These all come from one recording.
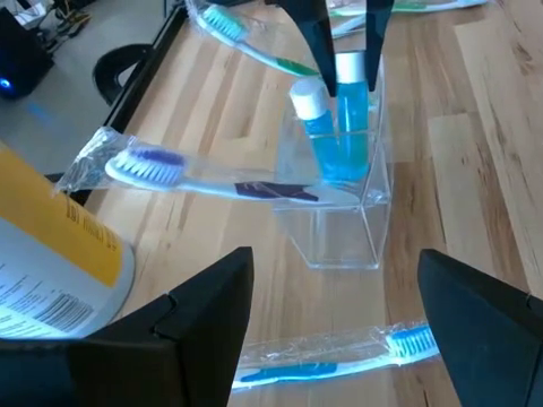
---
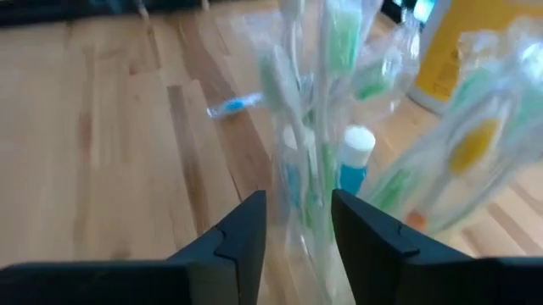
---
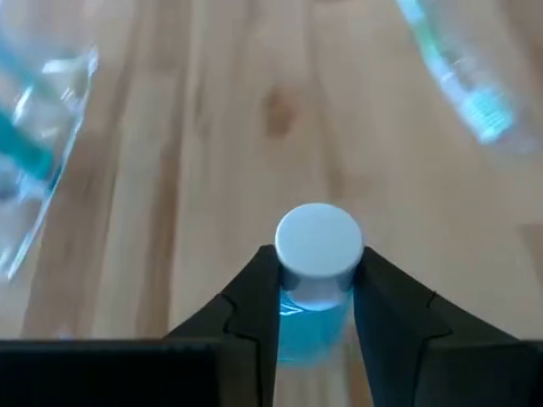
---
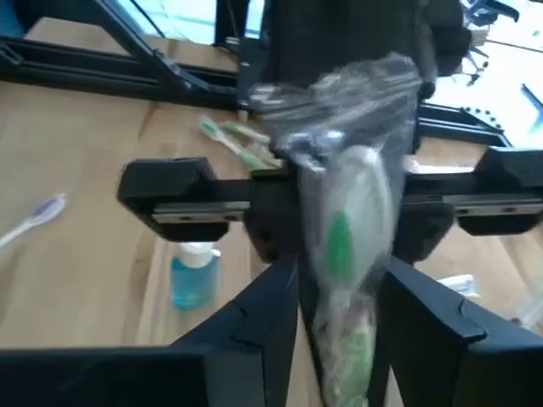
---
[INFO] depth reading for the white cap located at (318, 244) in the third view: 9.4 centimeters
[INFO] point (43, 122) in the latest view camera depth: 42.6 centimeters
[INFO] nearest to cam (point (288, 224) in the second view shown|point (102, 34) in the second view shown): point (288, 224) in the second view shown
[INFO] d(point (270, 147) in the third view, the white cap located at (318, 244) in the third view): 15.8 centimeters
